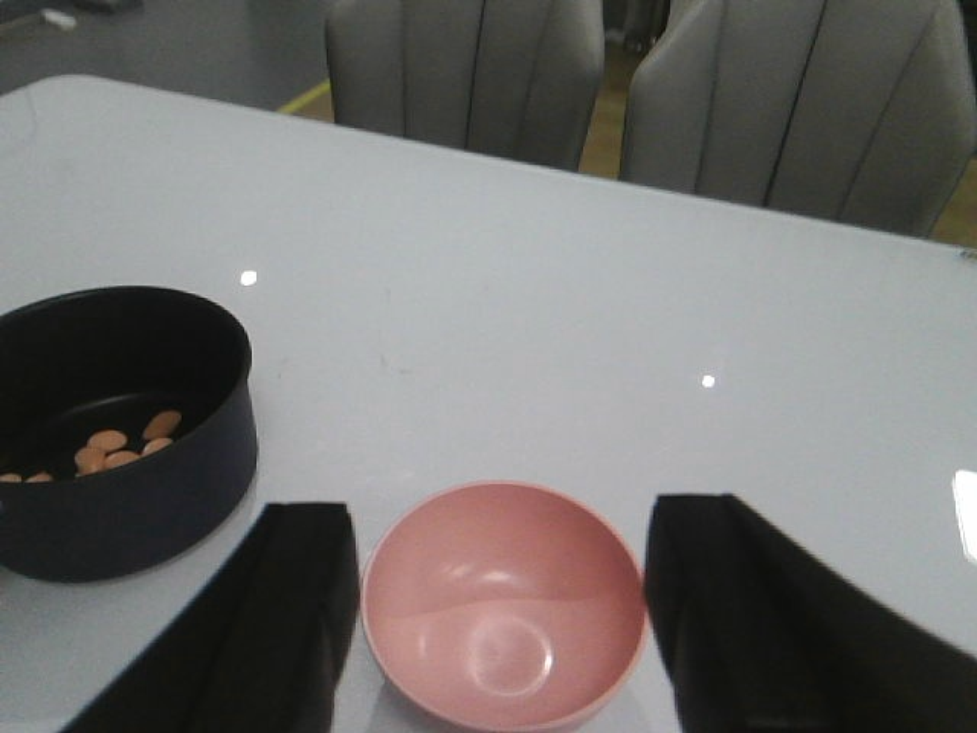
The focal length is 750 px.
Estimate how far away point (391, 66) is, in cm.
119.7
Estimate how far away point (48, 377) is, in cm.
46.9
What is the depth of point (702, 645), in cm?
8.7
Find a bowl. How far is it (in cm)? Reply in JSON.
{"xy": [96, 359], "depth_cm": 48.8}
